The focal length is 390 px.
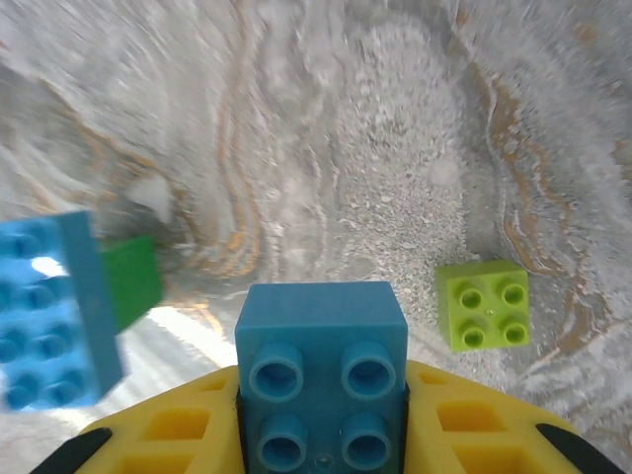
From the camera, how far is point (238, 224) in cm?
17.1

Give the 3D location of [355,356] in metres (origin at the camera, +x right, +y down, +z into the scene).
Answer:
(0.007, 0.021, 0.068)

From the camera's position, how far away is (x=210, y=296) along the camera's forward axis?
17.8cm

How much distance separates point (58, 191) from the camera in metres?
0.17

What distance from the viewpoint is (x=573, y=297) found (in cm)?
17.0

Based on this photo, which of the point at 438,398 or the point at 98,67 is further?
the point at 98,67

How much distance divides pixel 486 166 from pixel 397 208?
1.61 inches

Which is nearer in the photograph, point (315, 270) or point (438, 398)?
point (438, 398)

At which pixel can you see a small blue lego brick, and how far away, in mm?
(321, 326), 70 mm

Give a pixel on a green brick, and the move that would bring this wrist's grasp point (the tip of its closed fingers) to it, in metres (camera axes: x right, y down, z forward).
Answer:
(133,281), offset (-0.076, -0.017, 0.063)

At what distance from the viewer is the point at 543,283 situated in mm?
169

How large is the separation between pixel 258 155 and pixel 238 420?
0.380 feet

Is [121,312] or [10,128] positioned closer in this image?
[121,312]

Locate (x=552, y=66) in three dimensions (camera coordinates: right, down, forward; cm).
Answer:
(9.4, -6.9, 15.3)

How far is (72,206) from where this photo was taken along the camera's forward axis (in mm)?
174

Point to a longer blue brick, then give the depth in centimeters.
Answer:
(49, 316), 11.9 centimeters

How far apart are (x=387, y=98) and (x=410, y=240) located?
61 millimetres

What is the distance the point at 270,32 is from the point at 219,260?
99mm

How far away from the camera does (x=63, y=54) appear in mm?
162

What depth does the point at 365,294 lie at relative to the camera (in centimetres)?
8.1
